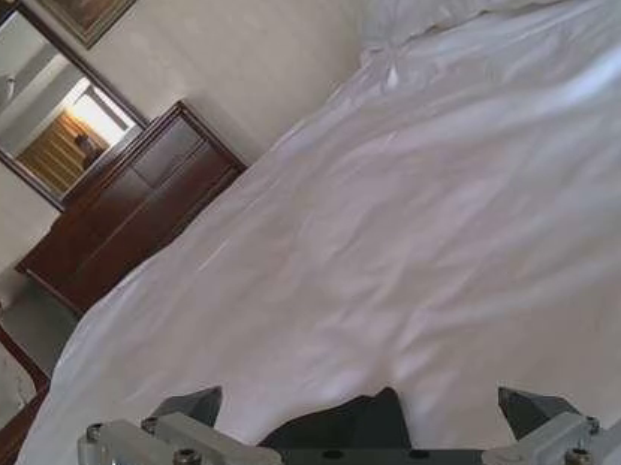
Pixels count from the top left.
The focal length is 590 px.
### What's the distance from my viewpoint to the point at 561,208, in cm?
It's 39.6 centimetres away.

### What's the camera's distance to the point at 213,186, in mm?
The camera is 2972 millimetres from the point at 213,186.

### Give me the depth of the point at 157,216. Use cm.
Maybe 296.7 centimetres.

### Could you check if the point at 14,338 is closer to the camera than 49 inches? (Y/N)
N

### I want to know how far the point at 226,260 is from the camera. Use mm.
Approximately 909 millimetres.

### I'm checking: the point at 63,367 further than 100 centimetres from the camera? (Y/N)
Y

